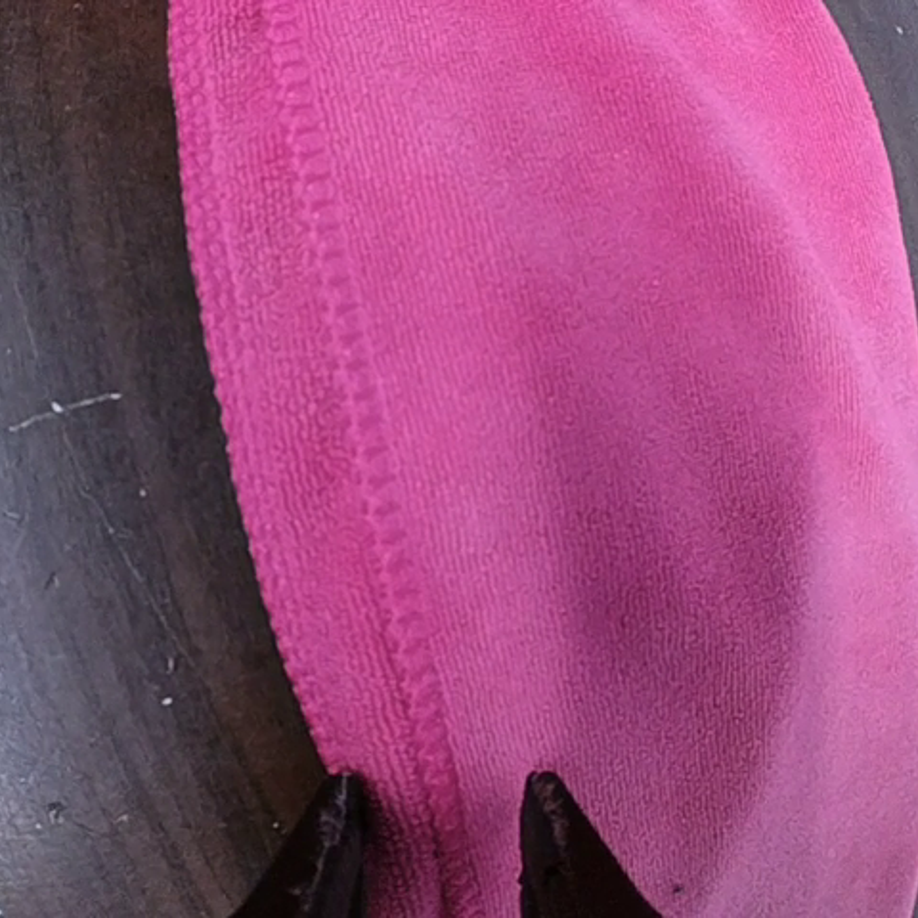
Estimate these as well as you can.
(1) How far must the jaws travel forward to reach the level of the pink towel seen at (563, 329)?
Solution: ~0.036 m
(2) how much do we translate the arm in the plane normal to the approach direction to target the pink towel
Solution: right 0.018 m, then up 0.065 m
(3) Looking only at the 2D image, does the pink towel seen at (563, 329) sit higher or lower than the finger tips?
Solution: higher
